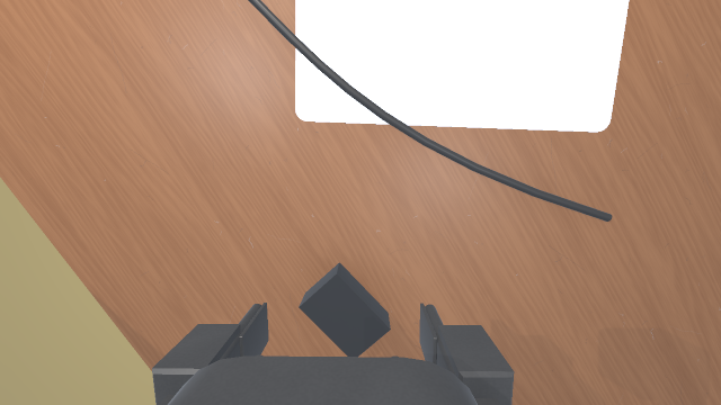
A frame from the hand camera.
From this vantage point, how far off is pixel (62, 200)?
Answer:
approximately 22.4 centimeters
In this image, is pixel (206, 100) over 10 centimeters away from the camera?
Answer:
yes
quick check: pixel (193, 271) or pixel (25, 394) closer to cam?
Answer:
pixel (193, 271)
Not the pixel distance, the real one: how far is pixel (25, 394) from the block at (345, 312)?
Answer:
approximately 190.9 centimeters
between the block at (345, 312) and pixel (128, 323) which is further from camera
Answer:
pixel (128, 323)
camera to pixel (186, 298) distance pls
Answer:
approximately 23.4 centimeters
